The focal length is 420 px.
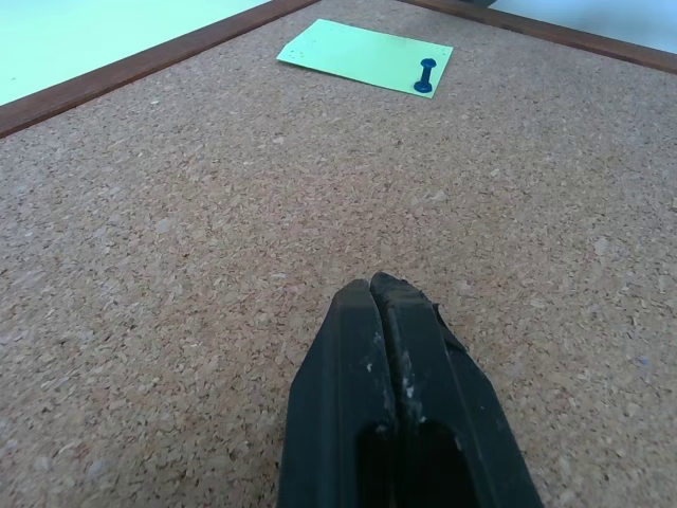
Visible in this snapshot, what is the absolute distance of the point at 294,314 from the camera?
0.340 feet

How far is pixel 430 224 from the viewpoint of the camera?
124 millimetres

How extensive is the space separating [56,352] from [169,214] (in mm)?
48

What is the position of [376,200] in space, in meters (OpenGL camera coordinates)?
(0.012, 0.017, -0.131)

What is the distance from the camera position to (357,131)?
0.15 metres

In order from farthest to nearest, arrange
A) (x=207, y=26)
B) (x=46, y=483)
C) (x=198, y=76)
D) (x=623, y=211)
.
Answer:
1. (x=207, y=26)
2. (x=198, y=76)
3. (x=623, y=211)
4. (x=46, y=483)

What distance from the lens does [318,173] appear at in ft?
0.46

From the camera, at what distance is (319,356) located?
0.07 meters

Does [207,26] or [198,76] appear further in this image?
[207,26]

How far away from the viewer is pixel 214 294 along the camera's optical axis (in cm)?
10.7

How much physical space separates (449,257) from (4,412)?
0.11 m

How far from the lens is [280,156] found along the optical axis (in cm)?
14.4

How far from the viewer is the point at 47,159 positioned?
0.14m

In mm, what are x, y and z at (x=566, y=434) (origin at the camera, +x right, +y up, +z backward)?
(48, -38, -87)

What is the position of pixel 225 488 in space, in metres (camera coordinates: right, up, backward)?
(-0.022, -0.045, -0.079)

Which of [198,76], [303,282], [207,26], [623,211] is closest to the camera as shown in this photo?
[303,282]

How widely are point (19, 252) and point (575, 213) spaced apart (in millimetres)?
165

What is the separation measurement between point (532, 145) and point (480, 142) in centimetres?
1.9

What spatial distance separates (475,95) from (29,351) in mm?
178

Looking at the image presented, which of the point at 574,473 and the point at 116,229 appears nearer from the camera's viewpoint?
the point at 574,473

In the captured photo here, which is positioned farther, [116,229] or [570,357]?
[116,229]

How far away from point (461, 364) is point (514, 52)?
192 mm

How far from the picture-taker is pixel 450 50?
203mm
